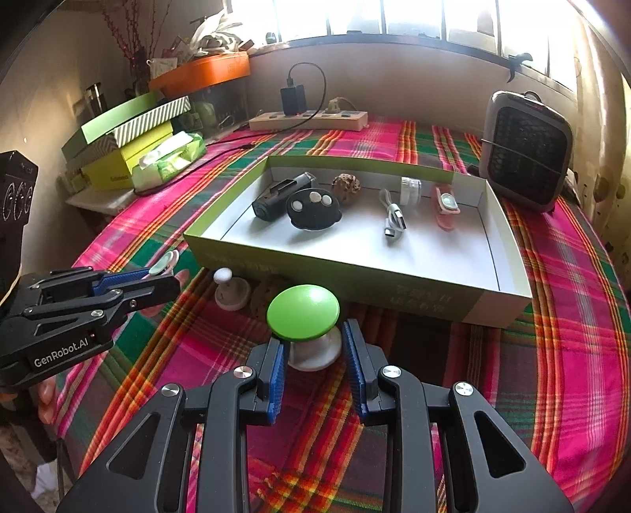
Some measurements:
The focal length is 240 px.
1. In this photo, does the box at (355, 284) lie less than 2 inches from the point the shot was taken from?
no
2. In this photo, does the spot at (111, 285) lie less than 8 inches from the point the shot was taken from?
yes
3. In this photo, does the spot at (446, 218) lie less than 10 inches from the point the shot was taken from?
yes
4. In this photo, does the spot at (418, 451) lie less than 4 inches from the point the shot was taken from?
yes
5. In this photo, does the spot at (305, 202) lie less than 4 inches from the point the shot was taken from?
no
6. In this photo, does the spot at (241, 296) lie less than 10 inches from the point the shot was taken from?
yes
